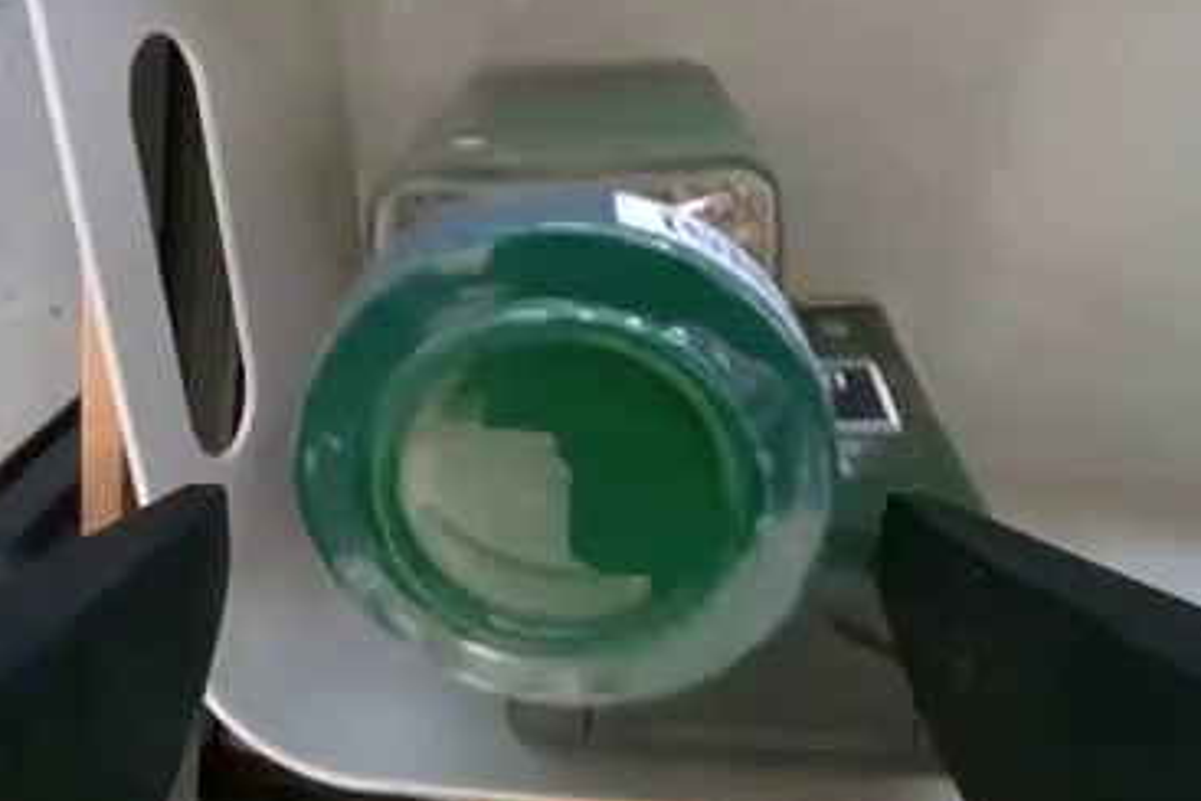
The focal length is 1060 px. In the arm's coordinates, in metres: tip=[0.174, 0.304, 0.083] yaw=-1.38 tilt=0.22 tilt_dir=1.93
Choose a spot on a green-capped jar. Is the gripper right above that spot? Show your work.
Green-capped jar: pixel (564, 472)
Going straight down, the gripper lands at: (549, 534)
Error right in the picture ≈ 0.003 m
Error up in the picture ≈ 0.018 m
Picture right, in the arm's axes = (cos(yaw), sin(yaw)) = (cos(-1.38), sin(-1.38)) = (0.190, -0.982)
Picture up, in the arm's axes = (-sin(yaw), cos(yaw)) = (0.982, 0.190)
Move = error right × picture right + error up × picture up = 0.003 × (0.190, -0.982) + 0.018 × (0.982, 0.190) = (0.018, 0.000) m
New position = tip + move = (0.174, 0.304) + (0.018, 0.000) = (0.192, 0.304) m
Distance to move = √(0.018² + 0.000²) = 0.018 m
Lined up (within 0.02 m)? 0.018 < 0.02, so yes
